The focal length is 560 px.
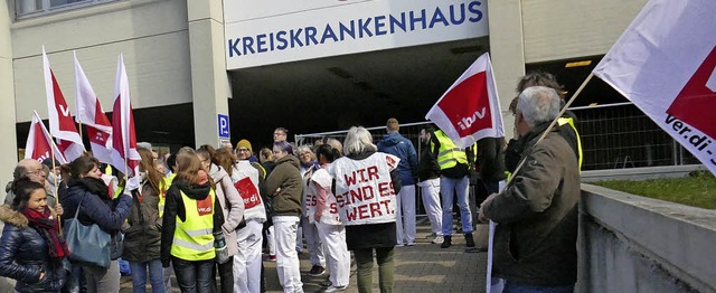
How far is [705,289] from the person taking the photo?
160cm

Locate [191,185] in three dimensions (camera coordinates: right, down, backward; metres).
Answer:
(-1.46, 0.34, -4.92)

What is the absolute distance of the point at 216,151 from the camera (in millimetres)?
5969

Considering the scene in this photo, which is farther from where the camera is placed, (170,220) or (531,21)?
(531,21)

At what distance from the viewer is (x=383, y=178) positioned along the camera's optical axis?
5398 millimetres

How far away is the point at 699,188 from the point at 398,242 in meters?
5.35

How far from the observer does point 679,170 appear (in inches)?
300

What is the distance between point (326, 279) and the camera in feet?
23.6

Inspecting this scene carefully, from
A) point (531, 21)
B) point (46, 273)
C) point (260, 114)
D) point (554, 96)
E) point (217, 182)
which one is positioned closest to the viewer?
point (554, 96)

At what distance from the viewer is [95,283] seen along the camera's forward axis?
5.20 m

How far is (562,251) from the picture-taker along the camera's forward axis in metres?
2.95

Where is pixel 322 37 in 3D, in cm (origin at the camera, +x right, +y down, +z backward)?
(-77, -238, -1220)

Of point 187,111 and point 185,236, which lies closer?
point 185,236

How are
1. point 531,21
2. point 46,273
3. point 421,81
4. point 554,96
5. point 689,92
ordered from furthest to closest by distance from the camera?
point 421,81
point 531,21
point 46,273
point 554,96
point 689,92

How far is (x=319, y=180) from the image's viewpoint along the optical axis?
6.12 m

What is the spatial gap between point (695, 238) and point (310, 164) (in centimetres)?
620

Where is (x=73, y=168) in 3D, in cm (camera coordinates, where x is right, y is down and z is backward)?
(-253, 19, -498)

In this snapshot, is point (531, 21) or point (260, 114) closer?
point (531, 21)

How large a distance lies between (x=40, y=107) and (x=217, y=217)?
11726 mm

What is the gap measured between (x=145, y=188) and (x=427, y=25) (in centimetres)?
745

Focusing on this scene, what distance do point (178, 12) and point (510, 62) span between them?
765cm

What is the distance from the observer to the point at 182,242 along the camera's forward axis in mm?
4926

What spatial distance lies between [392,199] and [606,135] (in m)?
4.78
